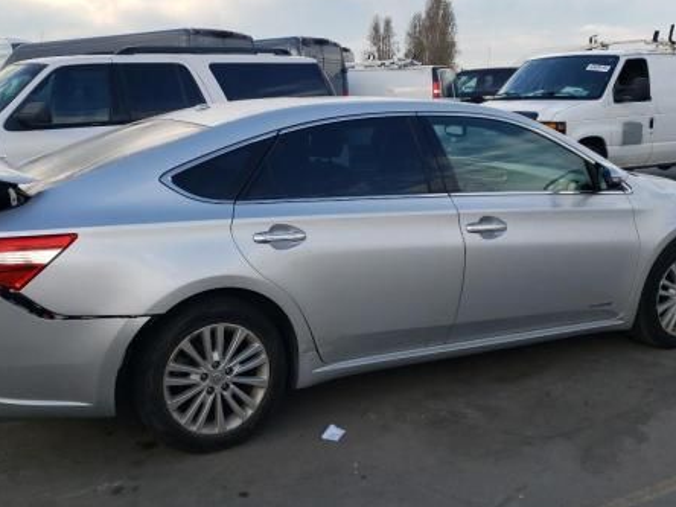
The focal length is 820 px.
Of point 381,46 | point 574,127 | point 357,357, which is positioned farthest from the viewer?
point 381,46

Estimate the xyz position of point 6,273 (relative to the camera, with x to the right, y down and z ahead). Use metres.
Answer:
(-1.34, 0.08, 3.24)

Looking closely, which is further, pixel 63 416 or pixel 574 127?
pixel 574 127

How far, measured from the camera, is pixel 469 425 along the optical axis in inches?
163

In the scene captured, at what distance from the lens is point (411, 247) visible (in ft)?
13.5

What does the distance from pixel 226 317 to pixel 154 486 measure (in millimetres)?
801

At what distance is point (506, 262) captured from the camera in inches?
173

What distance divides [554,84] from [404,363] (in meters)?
7.82

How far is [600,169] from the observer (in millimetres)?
4898

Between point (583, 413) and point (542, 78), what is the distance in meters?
7.86

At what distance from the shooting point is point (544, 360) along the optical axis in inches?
201

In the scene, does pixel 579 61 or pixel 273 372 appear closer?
pixel 273 372

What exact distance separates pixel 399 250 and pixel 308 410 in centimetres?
100

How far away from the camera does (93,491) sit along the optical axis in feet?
11.4

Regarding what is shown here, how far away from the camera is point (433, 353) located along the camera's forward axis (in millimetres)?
4357

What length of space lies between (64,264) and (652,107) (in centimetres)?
988

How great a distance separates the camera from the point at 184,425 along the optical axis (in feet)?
12.1

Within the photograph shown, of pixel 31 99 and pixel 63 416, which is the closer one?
pixel 63 416

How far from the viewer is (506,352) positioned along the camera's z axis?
205 inches

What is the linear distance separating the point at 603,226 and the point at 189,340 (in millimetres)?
2542

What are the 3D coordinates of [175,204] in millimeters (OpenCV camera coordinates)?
(-723, -217, 3621)

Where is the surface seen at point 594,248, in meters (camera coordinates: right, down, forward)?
(1.45, -0.02, 4.74)

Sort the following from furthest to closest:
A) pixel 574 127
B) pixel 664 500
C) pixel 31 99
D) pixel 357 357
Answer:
pixel 574 127
pixel 31 99
pixel 357 357
pixel 664 500
